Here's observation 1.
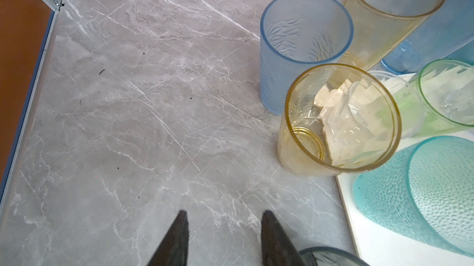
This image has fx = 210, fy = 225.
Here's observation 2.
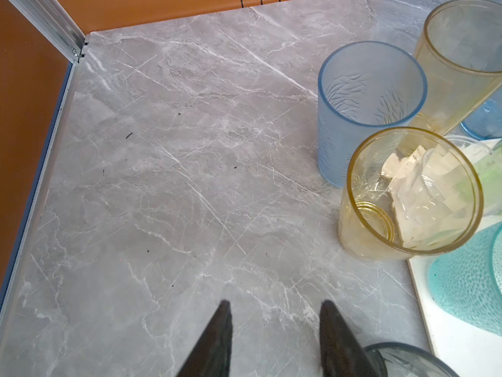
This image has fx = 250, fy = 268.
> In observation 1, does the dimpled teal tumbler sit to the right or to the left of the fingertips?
Right
